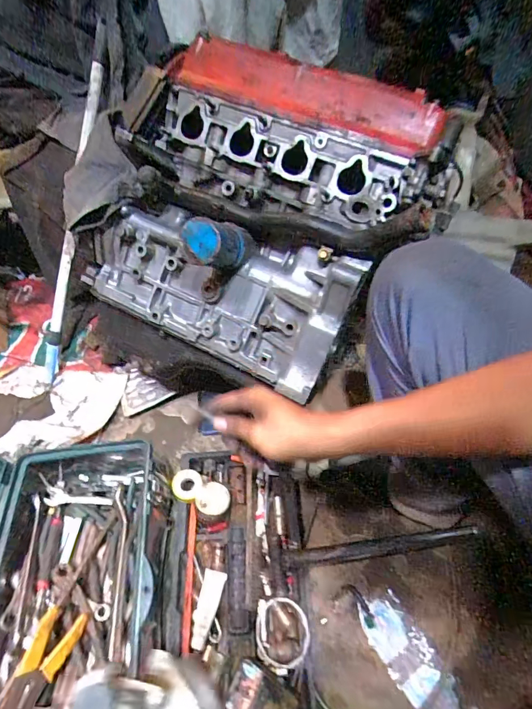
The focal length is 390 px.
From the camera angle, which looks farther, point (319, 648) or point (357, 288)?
point (319, 648)

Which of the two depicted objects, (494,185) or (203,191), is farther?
(494,185)

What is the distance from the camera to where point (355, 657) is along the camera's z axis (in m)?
0.598

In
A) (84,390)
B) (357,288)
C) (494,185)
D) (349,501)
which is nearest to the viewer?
(357,288)

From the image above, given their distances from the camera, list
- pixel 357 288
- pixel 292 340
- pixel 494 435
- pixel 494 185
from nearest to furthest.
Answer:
1. pixel 494 435
2. pixel 357 288
3. pixel 292 340
4. pixel 494 185

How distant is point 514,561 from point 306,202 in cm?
66.4

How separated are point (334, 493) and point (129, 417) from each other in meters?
0.450

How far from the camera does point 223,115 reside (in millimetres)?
613

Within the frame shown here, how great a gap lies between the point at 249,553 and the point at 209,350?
34.3cm

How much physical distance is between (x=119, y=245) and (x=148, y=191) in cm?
10.6

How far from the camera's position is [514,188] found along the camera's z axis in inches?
40.60

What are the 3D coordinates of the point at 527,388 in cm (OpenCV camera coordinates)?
(23.7, 3.1, 35.4)

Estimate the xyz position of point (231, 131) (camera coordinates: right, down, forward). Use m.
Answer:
(-0.055, -0.355, 0.621)

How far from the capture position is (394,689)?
1.888 ft

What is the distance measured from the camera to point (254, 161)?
617 mm

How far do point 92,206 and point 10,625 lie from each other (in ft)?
2.091

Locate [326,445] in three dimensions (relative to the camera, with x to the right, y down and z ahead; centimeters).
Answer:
(6.1, 9.1, 39.2)

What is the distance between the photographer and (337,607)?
0.618 m

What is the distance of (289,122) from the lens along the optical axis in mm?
589

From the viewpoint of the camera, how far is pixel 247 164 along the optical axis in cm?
62.4

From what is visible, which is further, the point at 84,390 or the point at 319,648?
the point at 84,390

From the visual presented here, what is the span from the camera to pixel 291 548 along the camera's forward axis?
649 mm

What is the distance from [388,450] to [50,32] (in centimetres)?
98.4
